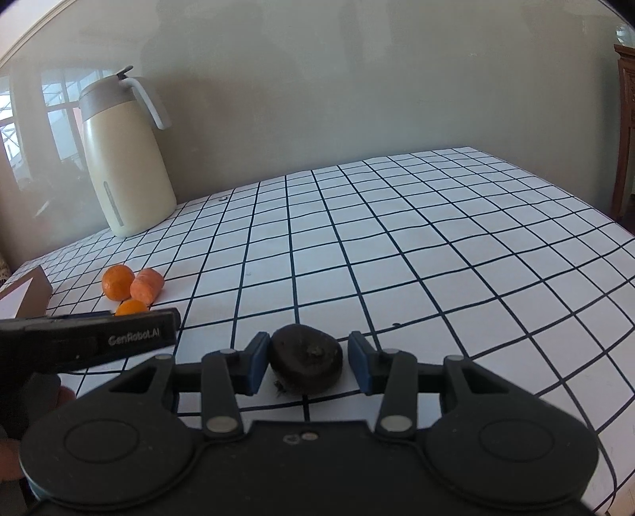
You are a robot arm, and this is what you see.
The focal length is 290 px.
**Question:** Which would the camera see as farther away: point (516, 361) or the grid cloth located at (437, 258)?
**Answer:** The grid cloth located at (437, 258)

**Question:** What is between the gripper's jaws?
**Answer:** A dark, rounded object

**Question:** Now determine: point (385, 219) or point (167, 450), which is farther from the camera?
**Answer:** Point (385, 219)

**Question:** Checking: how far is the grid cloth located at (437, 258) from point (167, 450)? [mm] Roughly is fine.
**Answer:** 227 millimeters

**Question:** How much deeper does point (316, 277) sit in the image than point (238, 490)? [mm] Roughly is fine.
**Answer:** 199 millimeters

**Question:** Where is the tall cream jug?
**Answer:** The jug is on the checked tablecloth, next to the wall.

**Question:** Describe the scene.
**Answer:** A black gripper reaches over a table covered with a white cloth with dark grid lines, with a dark rounded object between its jaws. A few orange, rounded items sit to the left, and a cream jug with a handle stands further back. Behind the table is a shiny, pale wall with window reflections.

